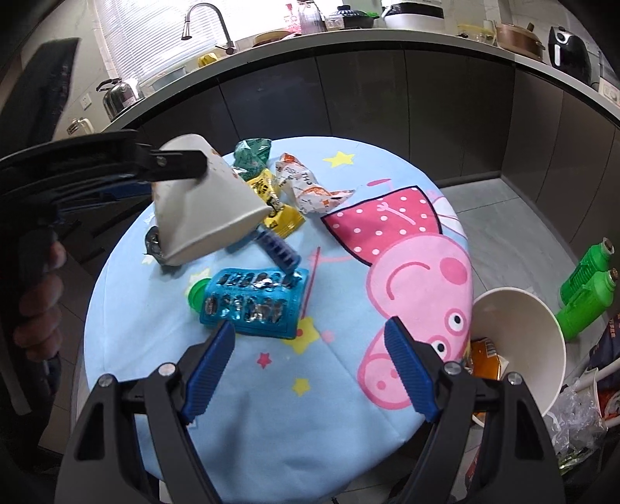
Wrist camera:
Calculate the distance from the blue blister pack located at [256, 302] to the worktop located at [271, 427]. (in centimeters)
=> About 10.3 centimeters
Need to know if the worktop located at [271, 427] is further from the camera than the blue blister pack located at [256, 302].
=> No
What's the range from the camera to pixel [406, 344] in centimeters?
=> About 8.7 centimeters
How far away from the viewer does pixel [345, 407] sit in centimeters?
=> About 13.8 centimeters
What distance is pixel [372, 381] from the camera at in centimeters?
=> About 14.6 centimeters
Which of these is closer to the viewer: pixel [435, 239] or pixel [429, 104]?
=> Pixel [435, 239]
